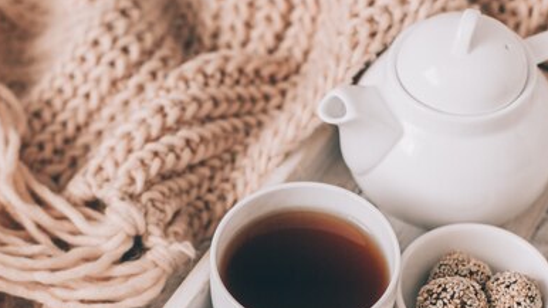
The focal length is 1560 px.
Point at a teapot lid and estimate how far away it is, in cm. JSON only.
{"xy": [462, 63], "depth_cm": 91.8}
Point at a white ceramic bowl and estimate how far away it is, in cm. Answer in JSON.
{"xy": [499, 260], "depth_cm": 96.9}
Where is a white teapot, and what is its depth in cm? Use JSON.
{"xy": [460, 118], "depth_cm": 92.4}
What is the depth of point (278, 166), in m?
1.016
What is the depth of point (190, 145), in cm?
100.7
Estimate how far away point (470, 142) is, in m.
0.934
